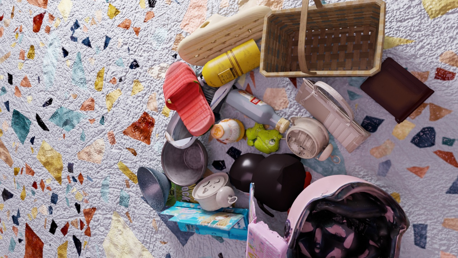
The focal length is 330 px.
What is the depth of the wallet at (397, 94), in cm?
69.7
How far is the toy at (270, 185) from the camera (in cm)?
78.1
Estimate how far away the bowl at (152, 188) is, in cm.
93.4
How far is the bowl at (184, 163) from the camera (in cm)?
91.8
